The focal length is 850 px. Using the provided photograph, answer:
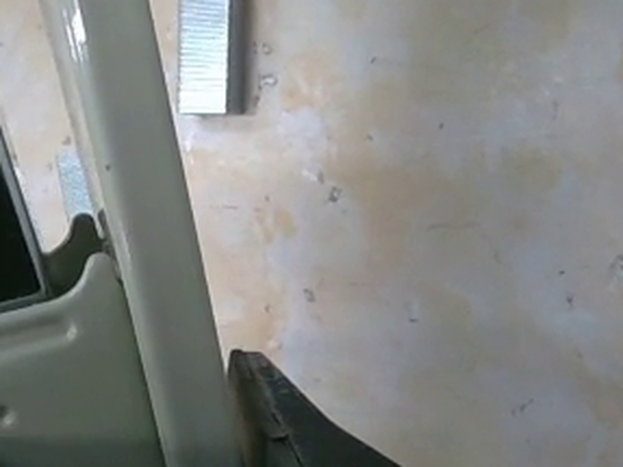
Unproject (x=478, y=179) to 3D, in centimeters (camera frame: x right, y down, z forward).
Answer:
(3.1, -1.0, 17.1)

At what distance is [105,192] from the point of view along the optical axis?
0.296 feet

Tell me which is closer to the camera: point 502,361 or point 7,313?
point 7,313

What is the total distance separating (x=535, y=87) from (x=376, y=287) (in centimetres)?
4.9

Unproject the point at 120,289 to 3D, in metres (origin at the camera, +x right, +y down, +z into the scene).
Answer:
(-0.022, 0.007, 0.097)

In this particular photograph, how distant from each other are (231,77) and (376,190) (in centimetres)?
3.9

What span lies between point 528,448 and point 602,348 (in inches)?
0.94

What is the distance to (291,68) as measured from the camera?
0.182 meters

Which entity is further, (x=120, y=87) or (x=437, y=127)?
(x=437, y=127)

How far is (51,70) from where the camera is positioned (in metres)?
0.204

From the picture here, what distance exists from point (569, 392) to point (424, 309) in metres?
0.030

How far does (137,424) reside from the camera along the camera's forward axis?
0.101 meters

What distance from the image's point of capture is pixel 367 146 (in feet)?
0.585

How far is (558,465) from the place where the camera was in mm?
170

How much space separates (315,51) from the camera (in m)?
0.181

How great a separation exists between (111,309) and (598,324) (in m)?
0.102

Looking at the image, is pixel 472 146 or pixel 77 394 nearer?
pixel 77 394

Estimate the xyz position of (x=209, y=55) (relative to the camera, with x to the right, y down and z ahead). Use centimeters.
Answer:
(-2.2, -3.8, 18.2)

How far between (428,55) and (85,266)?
0.321 feet

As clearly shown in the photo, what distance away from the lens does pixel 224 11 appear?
0.590 feet

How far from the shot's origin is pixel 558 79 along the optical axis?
0.542ft
